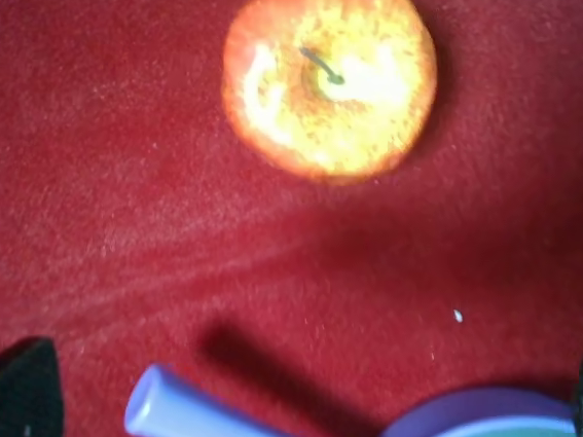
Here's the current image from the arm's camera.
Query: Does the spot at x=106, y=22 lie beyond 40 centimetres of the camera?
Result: nope
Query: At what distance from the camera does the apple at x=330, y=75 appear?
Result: around 19.6 centimetres
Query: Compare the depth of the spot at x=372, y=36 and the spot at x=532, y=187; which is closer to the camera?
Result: the spot at x=372, y=36
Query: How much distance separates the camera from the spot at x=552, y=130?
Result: around 26.2 centimetres
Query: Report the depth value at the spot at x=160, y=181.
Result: around 26.3 centimetres
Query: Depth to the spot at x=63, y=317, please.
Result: around 27.1 centimetres
